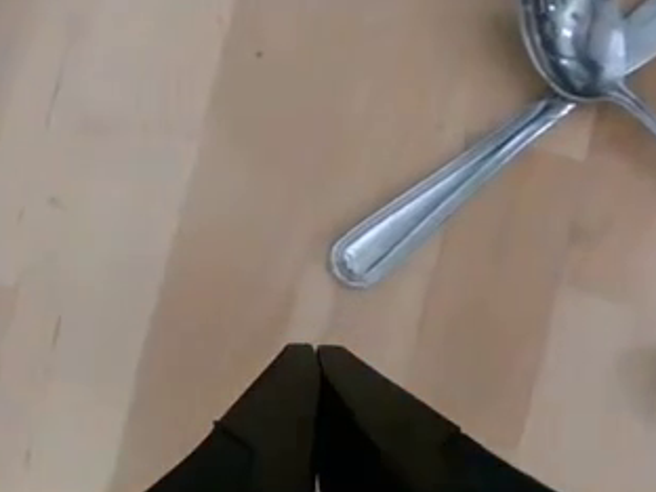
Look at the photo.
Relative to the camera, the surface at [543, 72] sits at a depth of 25 cm.
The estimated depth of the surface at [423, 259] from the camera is 26 cm.
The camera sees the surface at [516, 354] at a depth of 26 cm.
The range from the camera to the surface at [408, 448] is 7 cm.
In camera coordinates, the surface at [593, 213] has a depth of 27 cm.
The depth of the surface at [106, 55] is 23 cm.
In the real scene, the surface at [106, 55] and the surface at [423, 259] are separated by 14 cm, point to point.
